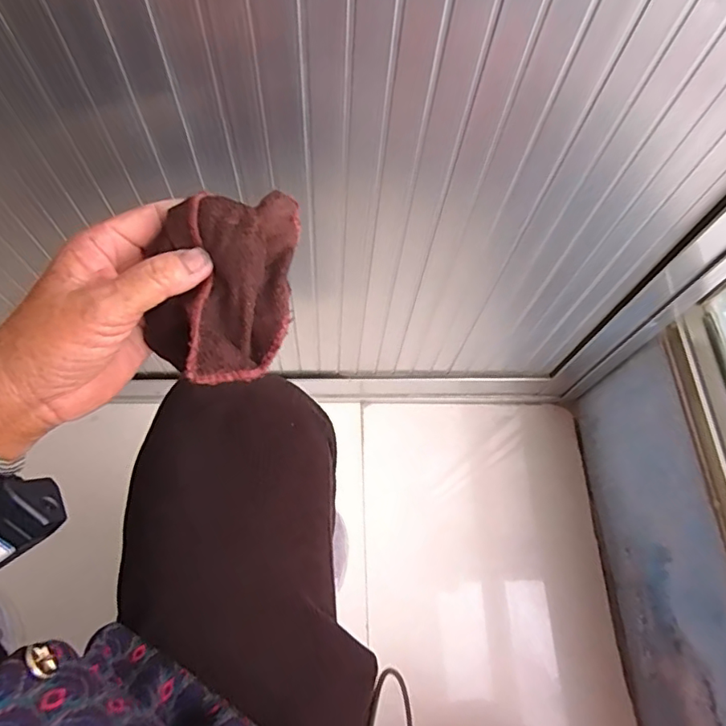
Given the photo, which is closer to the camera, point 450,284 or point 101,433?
point 450,284

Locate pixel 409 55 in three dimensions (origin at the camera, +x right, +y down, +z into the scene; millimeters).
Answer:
(30, -199, 341)

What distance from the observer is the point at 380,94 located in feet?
1.21

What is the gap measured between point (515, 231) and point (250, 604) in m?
0.39

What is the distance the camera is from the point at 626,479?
0.78m

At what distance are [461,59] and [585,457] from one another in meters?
0.71

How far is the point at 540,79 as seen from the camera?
35.3cm

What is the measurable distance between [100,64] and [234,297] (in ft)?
1.99

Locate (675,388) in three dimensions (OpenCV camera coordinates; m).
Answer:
(0.391, 0.032, 0.663)

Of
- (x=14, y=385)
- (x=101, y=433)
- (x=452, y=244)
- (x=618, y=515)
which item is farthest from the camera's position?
(x=101, y=433)

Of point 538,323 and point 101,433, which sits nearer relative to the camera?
point 538,323

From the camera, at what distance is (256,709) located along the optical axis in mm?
363

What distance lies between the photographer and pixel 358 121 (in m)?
0.39

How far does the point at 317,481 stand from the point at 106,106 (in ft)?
2.21

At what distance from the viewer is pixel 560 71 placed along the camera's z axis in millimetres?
349

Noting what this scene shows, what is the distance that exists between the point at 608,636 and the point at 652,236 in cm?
60.7

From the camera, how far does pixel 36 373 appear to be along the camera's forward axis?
25.4 cm

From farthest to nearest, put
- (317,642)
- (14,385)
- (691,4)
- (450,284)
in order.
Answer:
(450,284)
(317,642)
(691,4)
(14,385)

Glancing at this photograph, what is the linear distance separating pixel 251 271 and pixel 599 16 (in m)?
0.26

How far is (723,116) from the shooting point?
0.39 metres

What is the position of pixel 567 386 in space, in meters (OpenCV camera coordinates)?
(0.335, 0.039, 0.866)

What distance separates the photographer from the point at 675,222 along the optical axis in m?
0.50

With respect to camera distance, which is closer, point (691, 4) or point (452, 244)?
point (691, 4)
